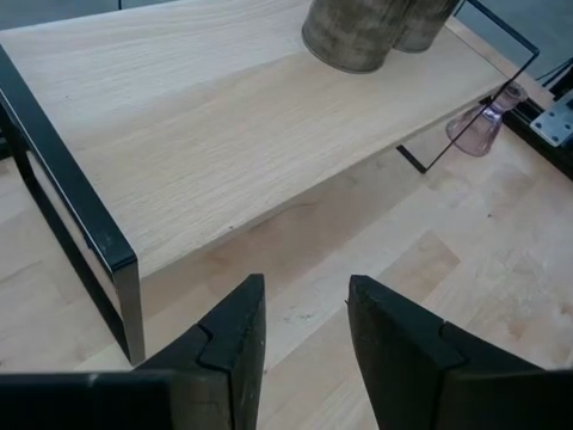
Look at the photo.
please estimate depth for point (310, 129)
Roughly 27.2 cm.

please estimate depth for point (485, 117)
Roughly 53.6 cm.

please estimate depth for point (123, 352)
Roughly 29.5 cm.

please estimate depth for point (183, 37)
Roughly 28.6 cm.

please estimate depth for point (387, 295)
Roughly 9.0 cm.

